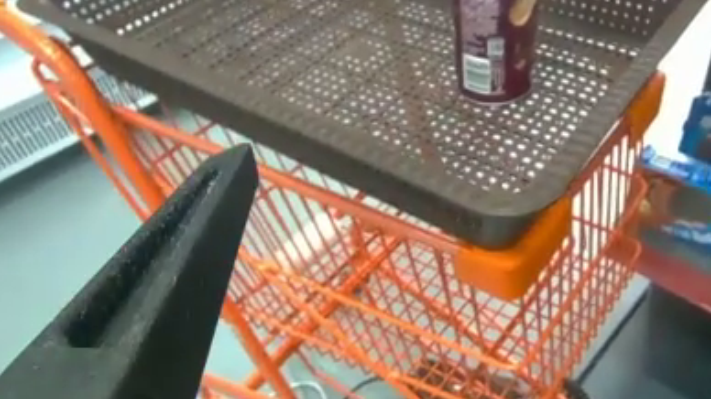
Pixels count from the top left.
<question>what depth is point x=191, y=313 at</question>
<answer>Around 10.0 centimeters.</answer>
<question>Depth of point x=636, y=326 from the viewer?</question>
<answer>Around 100.7 centimeters.</answer>
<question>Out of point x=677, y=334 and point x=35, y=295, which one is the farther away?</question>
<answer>Point x=35, y=295.</answer>
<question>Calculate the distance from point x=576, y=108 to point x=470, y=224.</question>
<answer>Around 18.3 centimeters.</answer>
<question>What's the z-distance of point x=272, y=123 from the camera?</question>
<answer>Around 42.0 centimeters.</answer>
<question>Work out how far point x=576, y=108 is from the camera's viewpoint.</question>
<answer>Around 47.0 centimeters.</answer>
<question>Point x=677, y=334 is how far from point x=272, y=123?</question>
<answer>Around 88.1 centimeters.</answer>
